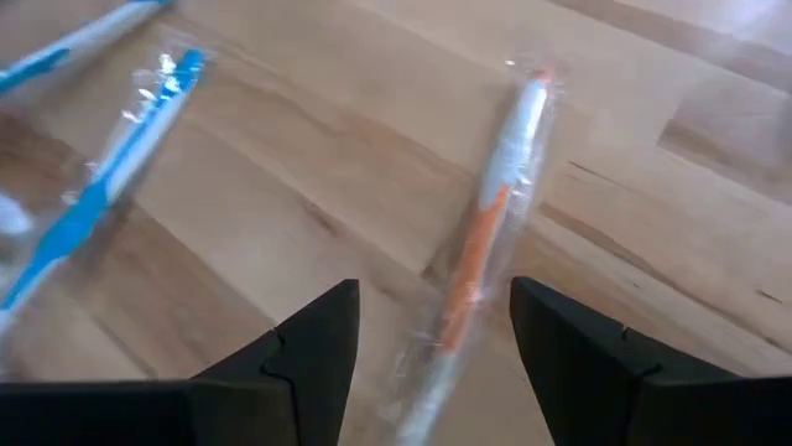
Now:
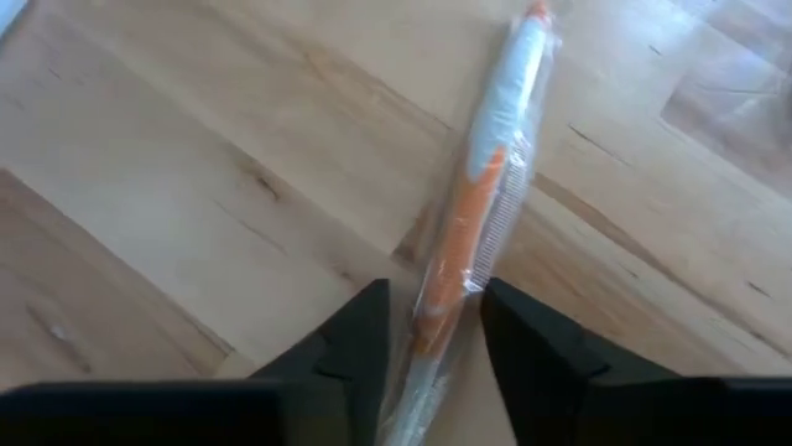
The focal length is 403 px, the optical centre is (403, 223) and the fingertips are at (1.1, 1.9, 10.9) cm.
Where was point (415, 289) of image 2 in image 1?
[438, 300]
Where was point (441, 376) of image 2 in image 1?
[456, 368]
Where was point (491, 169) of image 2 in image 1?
[499, 202]
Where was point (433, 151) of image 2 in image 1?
[453, 191]
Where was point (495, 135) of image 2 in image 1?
[502, 175]
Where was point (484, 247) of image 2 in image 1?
[492, 263]
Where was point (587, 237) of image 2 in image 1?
[591, 254]
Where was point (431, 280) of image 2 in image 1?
[448, 291]
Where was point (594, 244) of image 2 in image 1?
[598, 260]
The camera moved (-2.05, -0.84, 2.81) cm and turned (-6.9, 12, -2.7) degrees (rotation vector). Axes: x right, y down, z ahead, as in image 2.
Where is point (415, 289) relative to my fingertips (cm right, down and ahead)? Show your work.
Same point in image 1: (438, 300)
Lens distortion: small
Without the rotation = (438, 300) rotated by (6.9, -12, 2.7) degrees = (351, 250)
Parallax in x = 351 - 415 = -64 px
Pixels from centre = 351 - 403 = -52 px
Depth = (focal length * move right - pixels from centre * move ahead) / parallax = (403 * (-2.05) - (-52) * 2.81) / (-64) = (-826.15 - (-146.12)) / (-64) = -680.03 / (-64) = 10.6 cm
Right of the camera = (x - centre x) * depth / focal length = (415 - 403) * 10.6 / 403 = 0.3 cm
Down from the camera = (y - centre y) * depth / focal length = (289 - 223) * 10.6 / 403 = 1.7 cm
From the fingertips = (right, down, depth) - fingertips = (0.3, 1.7, 10.6) - (1.1, 1.9, 10.9) = (-0.8, -0.2, -0.3) cm
Is that point where the fingertips would close? yes
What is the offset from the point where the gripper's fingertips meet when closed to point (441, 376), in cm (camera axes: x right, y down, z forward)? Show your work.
Same point in image 1: (456, 368)
Lens distortion: small
Without the rotation = (456, 368) rotated by (6.9, -12, 2.7) degrees = (365, 315)
Parallax in x = 365 - 441 = -76 px
Pixels from centre = 365 - 403 = -38 px
Depth = (focal length * move right - pixels from centre * move ahead) / parallax = (403 * (-2.05) - (-38) * 2.81) / (-76) = (-826.15 - (-106.78)) / (-76) = -719.37 / (-76) = 9.5 cm
Right of the camera = (x - centre x) * depth / focal length = (441 - 403) * 9.5 / 403 = 0.9 cm
Down from the camera = (y - centre y) * depth / focal length = (376 - 223) * 9.5 / 403 = 3.6 cm
From the fingertips = (right, down, depth) - fingertips = (0.9, 3.6, 9.5) - (1.1, 1.9, 10.9) = (-0.2, 1.7, -1.4) cm
Is that point where the fingertips would close? maybe
